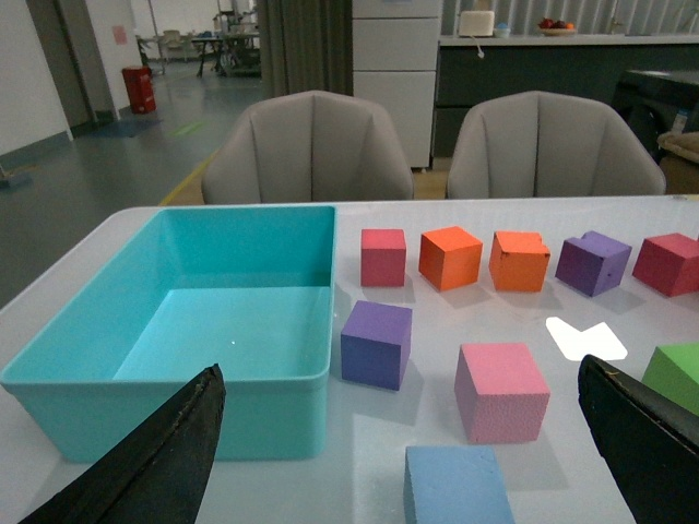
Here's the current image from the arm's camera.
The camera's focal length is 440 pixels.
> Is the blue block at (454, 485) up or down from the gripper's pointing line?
down
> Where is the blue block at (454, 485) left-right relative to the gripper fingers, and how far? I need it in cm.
5.9 cm right
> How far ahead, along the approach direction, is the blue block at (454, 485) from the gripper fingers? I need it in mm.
92 mm
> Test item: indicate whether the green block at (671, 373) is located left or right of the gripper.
right
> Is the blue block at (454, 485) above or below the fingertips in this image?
below
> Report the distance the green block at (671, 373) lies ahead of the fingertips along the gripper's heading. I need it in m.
0.198 m
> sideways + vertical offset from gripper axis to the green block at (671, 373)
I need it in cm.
26.8 cm right, 19.5 cm down
